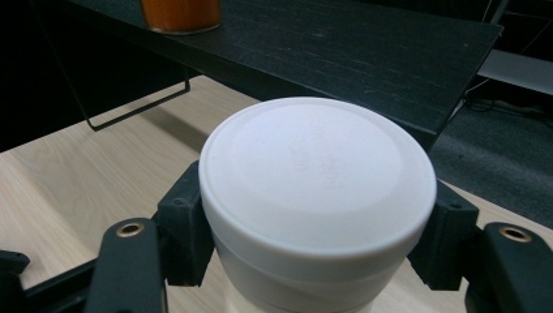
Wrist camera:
Point <450, 210> and the wide white round lid located at <316, 176> sit about 1.4 inches from each other.
Point <132, 213> and point <111, 18> sit about 8.6 inches from each other.
Point <481, 163> and point <536, 141> sit about 19.5 inches from each other.
